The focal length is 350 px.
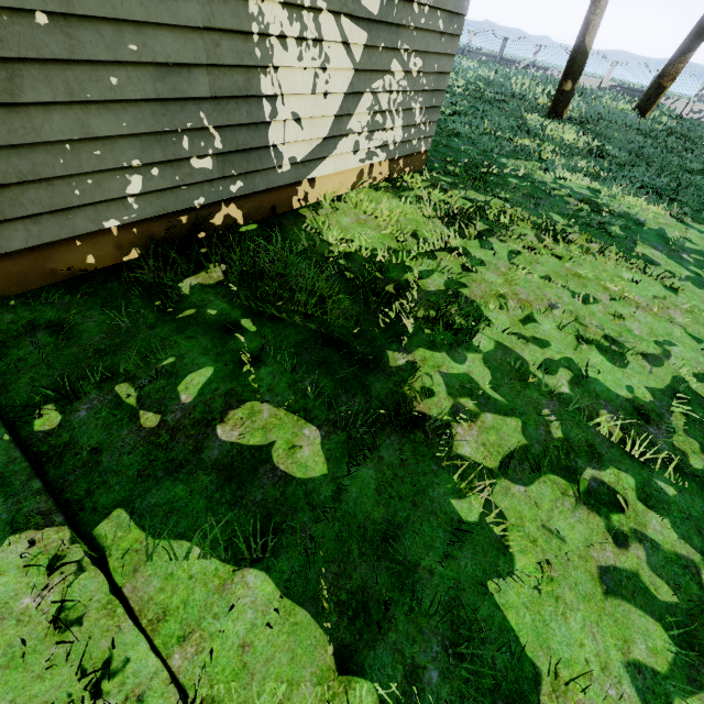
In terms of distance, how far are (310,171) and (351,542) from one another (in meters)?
4.72

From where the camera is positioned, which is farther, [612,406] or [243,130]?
[243,130]

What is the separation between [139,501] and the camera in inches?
80.8

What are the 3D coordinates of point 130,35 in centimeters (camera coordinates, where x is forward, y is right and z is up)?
(274, -173, 247)

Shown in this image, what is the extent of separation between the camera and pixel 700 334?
434cm

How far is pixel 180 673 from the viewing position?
158 cm

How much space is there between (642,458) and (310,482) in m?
2.66

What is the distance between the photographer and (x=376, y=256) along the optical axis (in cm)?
450

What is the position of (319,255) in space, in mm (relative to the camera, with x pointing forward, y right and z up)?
(4312, -398, 1179)

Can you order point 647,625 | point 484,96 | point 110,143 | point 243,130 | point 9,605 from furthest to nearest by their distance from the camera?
point 484,96 → point 243,130 → point 110,143 → point 647,625 → point 9,605

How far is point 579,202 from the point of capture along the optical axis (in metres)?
7.43

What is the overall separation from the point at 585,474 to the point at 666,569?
0.66 metres

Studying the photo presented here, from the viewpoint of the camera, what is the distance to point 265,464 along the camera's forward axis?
2.32 metres

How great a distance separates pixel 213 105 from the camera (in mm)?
3500

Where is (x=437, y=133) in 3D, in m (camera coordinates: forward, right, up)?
(10.04, 2.43, 6.23)

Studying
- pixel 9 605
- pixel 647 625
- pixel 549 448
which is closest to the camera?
pixel 9 605

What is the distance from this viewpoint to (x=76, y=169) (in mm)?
2922

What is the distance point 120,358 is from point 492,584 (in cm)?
301

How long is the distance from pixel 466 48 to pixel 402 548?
45.6m

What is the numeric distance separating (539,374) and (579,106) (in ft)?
70.2

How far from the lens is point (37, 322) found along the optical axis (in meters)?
2.89

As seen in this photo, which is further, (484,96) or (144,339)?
(484,96)

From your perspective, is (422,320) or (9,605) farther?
(422,320)
